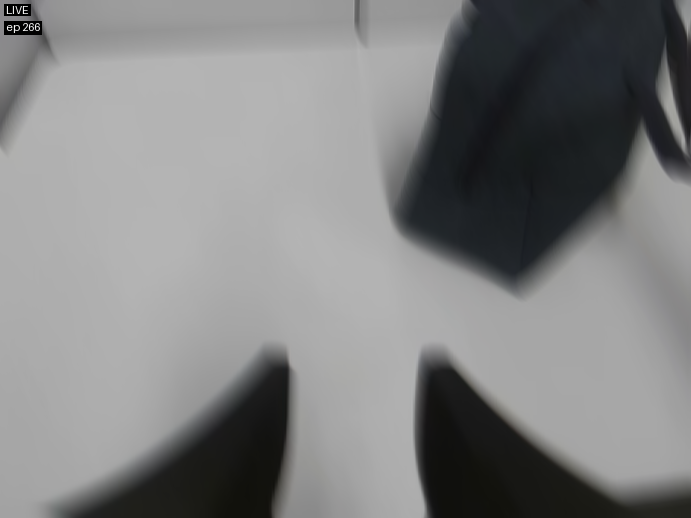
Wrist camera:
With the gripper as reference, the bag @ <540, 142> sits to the right.
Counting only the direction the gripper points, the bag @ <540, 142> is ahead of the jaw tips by 24.9 cm.
